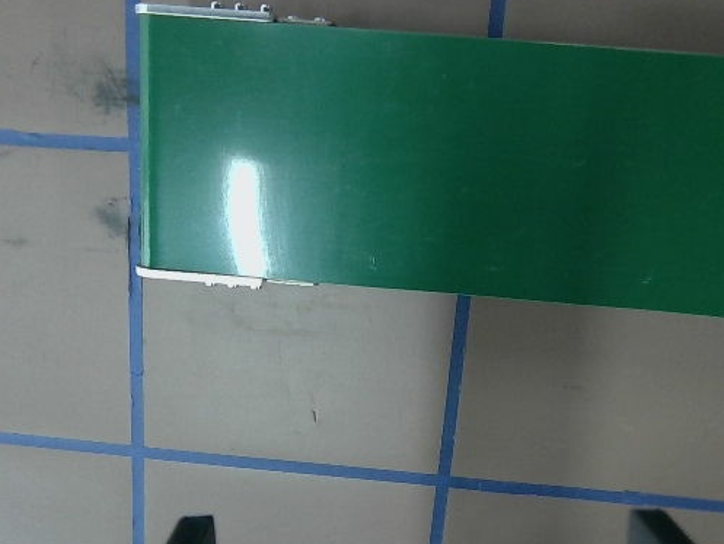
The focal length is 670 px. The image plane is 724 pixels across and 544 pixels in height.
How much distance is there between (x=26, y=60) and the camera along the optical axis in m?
0.470

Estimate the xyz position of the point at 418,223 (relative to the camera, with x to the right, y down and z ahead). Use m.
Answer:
(0.034, -0.029, 0.404)

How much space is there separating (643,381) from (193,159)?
35.1 cm

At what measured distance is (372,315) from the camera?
49.3 cm

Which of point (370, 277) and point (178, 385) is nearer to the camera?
point (370, 277)

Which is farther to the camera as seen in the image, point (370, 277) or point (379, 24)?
point (379, 24)

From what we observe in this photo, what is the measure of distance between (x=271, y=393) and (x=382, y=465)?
4.05 inches

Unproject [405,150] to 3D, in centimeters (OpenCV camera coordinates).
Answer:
(2.6, -7.1, 39.6)

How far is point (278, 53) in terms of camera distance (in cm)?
39.0

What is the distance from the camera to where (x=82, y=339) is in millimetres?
513

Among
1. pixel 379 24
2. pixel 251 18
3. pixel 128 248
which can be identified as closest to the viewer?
pixel 251 18

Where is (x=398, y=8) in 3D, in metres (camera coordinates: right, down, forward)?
(0.024, -0.173, 0.446)

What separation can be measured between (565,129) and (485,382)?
20.0cm

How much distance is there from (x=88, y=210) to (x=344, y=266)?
0.208 metres

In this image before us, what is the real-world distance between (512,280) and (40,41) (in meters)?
0.357

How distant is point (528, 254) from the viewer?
1.322 feet

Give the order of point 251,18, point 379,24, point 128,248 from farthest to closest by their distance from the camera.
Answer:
point 128,248, point 379,24, point 251,18

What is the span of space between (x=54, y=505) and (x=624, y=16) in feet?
1.842

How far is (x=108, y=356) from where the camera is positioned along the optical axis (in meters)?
0.515

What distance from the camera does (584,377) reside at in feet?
1.616

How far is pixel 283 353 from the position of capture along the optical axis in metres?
0.504

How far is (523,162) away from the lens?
1.289 feet

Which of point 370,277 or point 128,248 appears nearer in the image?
point 370,277
